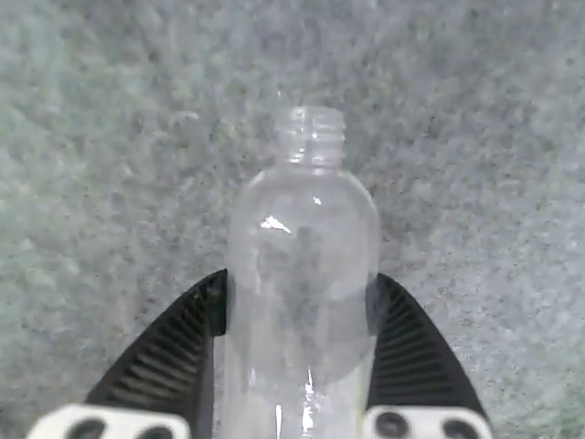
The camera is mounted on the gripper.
<question>What is the distance between the camera and point x=223, y=211 (centimeters)?</question>
<answer>Around 14.8 centimeters</answer>
<question>point x=452, y=244 further than 30 centimeters from cam</question>
<answer>No</answer>
<question>Is point x=113, y=35 farther from the camera than point x=420, y=227?</question>
<answer>No</answer>
<question>Report the depth value at point x=45, y=189. I need it in centimeters.</question>
<answer>Around 14.2 centimeters</answer>
